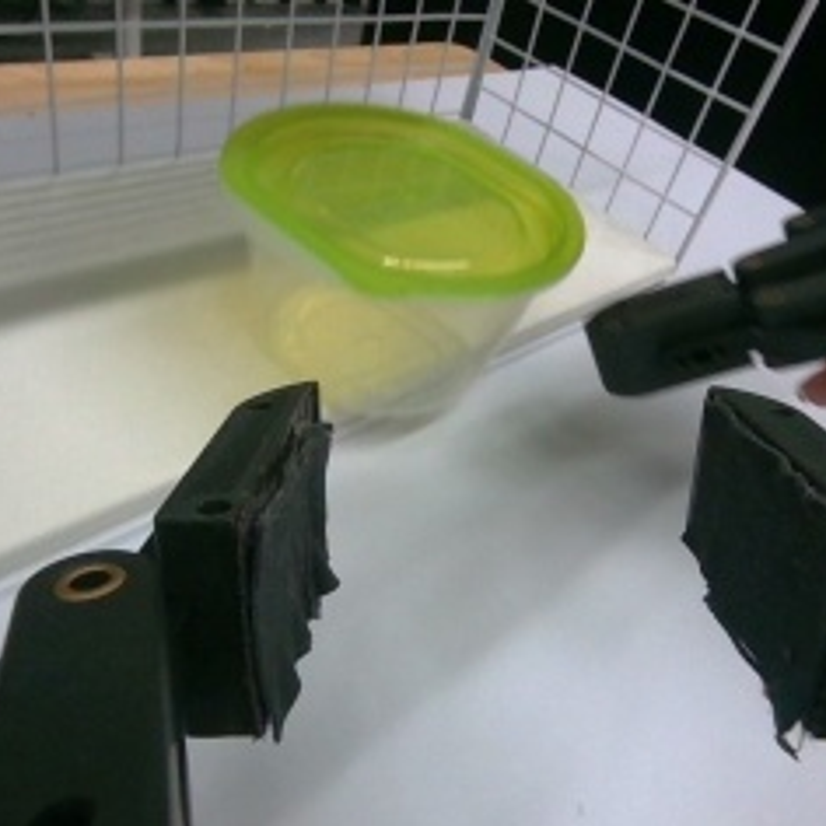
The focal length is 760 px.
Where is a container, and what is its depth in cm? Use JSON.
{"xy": [418, 232], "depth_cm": 22.9}
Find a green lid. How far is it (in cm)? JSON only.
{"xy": [383, 183], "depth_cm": 23.9}
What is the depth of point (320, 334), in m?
0.217
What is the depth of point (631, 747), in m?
0.198
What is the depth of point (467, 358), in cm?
22.7
